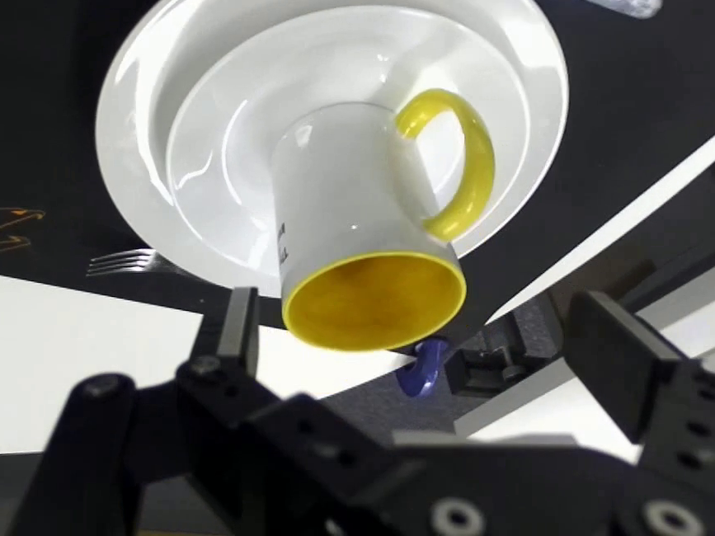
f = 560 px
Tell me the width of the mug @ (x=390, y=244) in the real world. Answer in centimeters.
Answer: About 9.1 centimeters.
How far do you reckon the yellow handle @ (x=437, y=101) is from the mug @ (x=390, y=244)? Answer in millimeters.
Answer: About 81 millimeters.
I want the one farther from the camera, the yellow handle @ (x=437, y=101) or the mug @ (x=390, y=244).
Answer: The yellow handle.
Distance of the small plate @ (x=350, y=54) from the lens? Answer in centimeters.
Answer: About 25.8 centimeters.
